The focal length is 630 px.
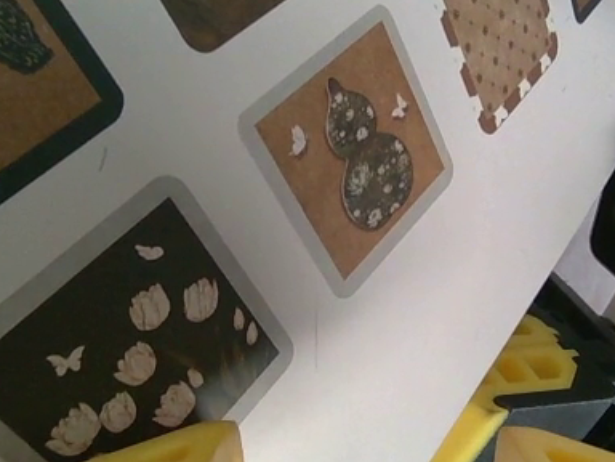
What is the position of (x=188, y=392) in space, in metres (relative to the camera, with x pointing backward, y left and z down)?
(-0.091, 0.017, 0.023)

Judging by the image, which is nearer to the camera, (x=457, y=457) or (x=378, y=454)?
(x=378, y=454)

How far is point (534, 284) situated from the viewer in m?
0.154

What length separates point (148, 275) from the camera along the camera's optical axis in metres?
0.086

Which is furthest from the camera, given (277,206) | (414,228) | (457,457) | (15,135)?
(457,457)

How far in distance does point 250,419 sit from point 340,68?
0.059 meters

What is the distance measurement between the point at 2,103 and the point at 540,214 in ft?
0.402

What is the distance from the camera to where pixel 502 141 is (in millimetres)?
138

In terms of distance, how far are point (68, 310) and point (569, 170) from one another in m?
0.130

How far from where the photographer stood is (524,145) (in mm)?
145

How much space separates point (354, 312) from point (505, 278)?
0.165ft

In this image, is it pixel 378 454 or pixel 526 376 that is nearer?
pixel 378 454

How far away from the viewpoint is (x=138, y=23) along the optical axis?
0.082 metres

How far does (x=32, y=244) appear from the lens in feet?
0.248

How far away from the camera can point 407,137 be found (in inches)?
4.62

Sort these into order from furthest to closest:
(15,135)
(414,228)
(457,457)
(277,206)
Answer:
(457,457)
(414,228)
(277,206)
(15,135)

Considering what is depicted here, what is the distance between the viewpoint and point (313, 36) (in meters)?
0.100

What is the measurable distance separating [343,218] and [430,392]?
0.047m

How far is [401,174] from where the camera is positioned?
11.7 centimetres

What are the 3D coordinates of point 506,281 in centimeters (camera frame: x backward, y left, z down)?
(-14.6, -4.7, 1.2)

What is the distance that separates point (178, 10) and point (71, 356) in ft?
0.153

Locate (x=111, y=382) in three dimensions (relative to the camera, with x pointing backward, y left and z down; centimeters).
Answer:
(-8.4, 2.5, 1.9)

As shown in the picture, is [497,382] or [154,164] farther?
[497,382]
